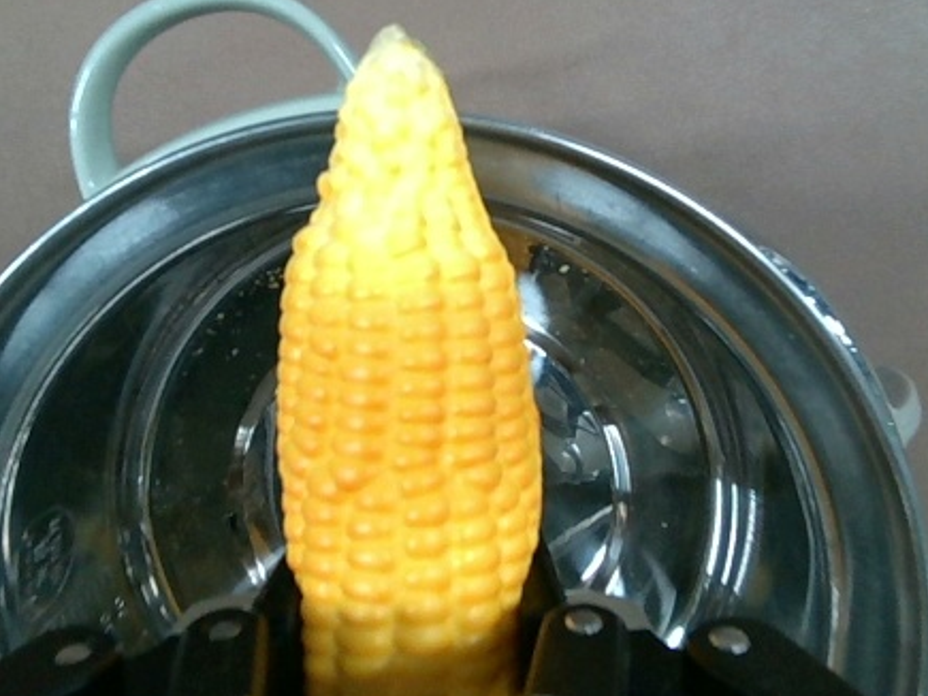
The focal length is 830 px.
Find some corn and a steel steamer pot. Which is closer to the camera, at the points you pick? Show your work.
Corn: at (410, 421), depth ≈ 12.7 cm
Steel steamer pot: at (82, 479), depth ≈ 20.7 cm
Depths: 12.7 < 20.7
Answer: corn
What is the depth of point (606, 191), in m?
0.168
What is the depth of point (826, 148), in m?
0.293
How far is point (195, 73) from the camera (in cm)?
29.2
